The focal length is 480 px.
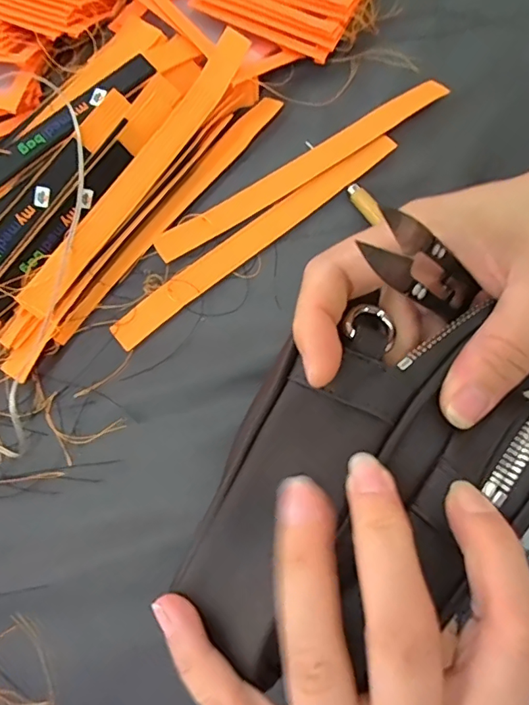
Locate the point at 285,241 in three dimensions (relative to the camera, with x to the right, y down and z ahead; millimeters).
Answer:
(14, -75, 325)

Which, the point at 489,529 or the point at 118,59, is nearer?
the point at 489,529

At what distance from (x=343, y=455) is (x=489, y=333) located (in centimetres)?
6.7

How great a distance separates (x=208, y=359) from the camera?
12.03 inches

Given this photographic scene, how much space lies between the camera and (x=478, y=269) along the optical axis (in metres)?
0.178

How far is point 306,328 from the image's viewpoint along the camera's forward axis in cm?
16.9

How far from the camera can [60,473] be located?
0.967ft

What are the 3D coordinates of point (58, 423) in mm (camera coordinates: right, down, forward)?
(-127, 44, 299)

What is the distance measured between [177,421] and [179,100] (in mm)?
212

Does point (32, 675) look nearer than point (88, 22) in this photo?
Yes

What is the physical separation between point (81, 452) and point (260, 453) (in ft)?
0.555

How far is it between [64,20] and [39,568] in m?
0.352

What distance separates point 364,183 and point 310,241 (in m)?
0.055

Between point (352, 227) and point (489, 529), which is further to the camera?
point (352, 227)

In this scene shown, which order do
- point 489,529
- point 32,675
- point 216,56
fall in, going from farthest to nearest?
point 216,56 → point 32,675 → point 489,529

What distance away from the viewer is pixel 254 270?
32.0 centimetres

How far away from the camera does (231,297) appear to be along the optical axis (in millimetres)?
316

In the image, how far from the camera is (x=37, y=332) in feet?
0.994

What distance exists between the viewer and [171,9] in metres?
0.336

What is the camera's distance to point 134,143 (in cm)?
31.8

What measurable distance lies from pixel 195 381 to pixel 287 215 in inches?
5.00

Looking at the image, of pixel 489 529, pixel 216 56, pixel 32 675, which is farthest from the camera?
pixel 216 56

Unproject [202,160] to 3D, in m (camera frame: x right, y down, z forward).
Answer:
(-0.043, -0.133, 0.334)
